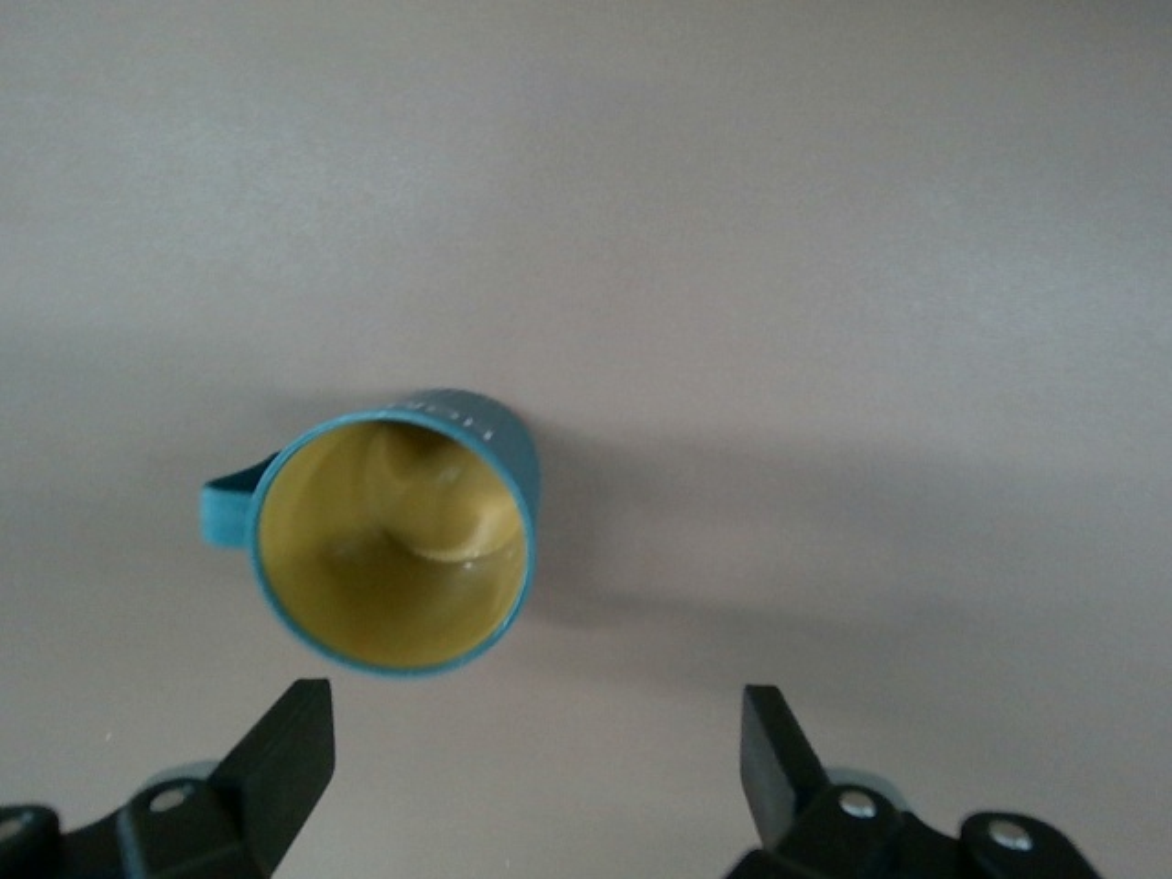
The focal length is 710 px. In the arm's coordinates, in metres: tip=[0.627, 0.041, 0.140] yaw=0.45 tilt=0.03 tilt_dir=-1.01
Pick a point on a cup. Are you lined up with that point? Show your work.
Cup: pixel (396, 550)
Spot straight below the gripper: (561, 533)
Gap right in the picture ≈ -0.069 m
Gap up in the picture ≈ -0.005 m
Picture right, in the arm's axes = (cos(yaw), sin(yaw)) = (cos(0.45), sin(0.45)) = (0.900, 0.435)
Picture up, in the arm's axes = (-sin(yaw), cos(yaw)) = (-0.435, 0.900)
Move = gap right × picture right + gap up × picture up = -0.069 × (0.900, 0.435) + (-0.005) × (-0.435, 0.900) = (-0.060, -0.035) m
Goal = tip + move = (0.627, 0.041) + (-0.060, -0.035) = (0.567, 0.006) m
Length of the move = √((-0.060)² + (-0.035)²) = 0.069 m
Lined up (within 0.02 m)? 0.069 ≥ 0.02, so no
